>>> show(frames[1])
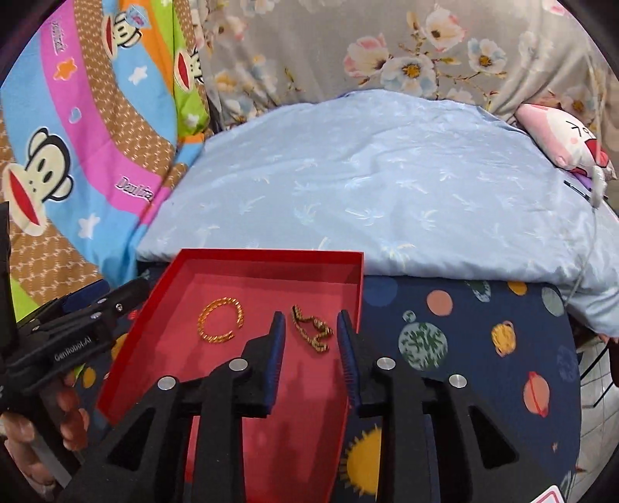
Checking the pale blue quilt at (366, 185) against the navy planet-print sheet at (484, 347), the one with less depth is the navy planet-print sheet.
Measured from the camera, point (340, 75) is 71.2 cm away.
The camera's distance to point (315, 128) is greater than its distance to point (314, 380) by 43.3 cm.
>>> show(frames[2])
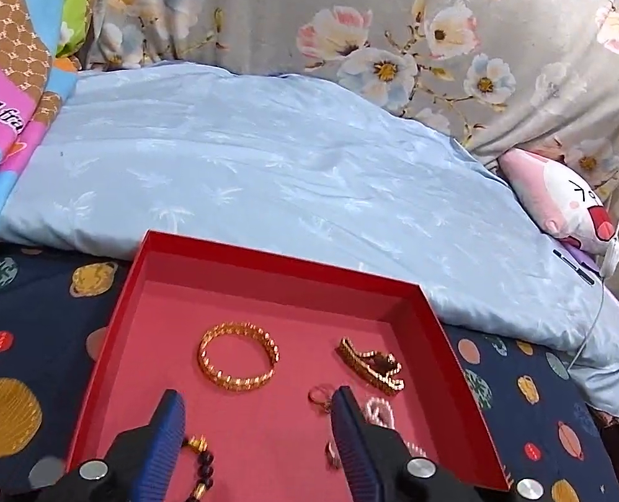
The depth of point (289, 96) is 92.4 cm.
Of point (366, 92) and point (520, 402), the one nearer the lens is point (520, 402).
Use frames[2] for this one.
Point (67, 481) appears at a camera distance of 5.6 cm.
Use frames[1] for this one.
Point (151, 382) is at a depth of 20.7 cm.
